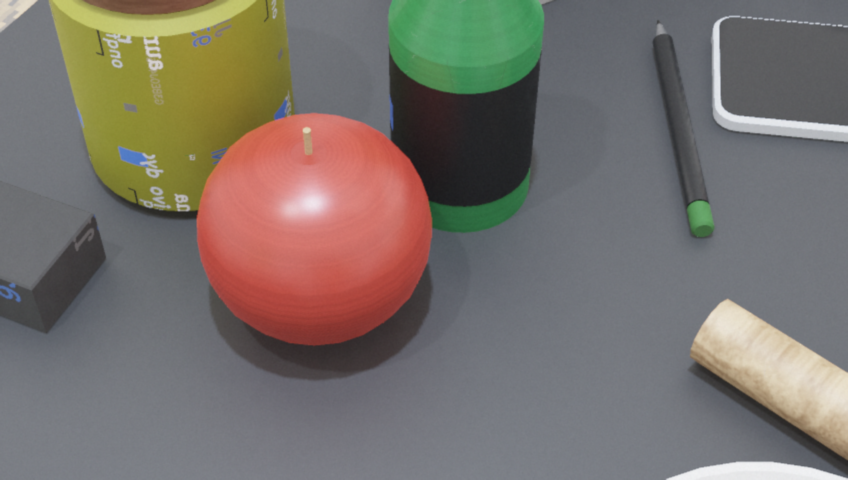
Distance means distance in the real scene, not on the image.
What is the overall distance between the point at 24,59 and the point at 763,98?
1.050ft

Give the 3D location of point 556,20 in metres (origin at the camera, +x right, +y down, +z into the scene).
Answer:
(0.060, -0.100, 0.600)

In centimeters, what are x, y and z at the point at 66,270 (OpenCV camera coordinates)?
(-13.0, 1.1, 47.9)

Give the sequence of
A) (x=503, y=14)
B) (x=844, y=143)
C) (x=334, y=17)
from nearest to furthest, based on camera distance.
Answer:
(x=503, y=14), (x=844, y=143), (x=334, y=17)

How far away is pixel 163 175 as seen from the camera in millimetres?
498

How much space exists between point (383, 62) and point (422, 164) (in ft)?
0.337

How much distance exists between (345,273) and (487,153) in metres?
0.085

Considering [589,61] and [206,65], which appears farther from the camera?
[589,61]

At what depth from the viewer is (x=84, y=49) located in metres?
0.462

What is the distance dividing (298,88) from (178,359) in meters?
0.148

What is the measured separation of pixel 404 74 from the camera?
18.37 inches

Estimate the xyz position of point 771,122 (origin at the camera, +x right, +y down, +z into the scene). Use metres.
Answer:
(0.144, -0.049, 0.545)

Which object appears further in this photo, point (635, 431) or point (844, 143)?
point (844, 143)

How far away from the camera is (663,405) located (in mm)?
461

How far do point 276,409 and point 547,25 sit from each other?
0.235 meters

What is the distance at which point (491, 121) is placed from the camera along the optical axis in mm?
471

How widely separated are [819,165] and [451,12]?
0.185m

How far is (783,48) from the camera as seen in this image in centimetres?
57.5

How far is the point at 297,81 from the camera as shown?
571mm

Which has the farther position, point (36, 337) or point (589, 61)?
point (589, 61)

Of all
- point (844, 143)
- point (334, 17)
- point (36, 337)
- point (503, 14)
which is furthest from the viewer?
point (334, 17)

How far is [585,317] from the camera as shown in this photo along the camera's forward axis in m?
0.486

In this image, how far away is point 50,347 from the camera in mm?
476
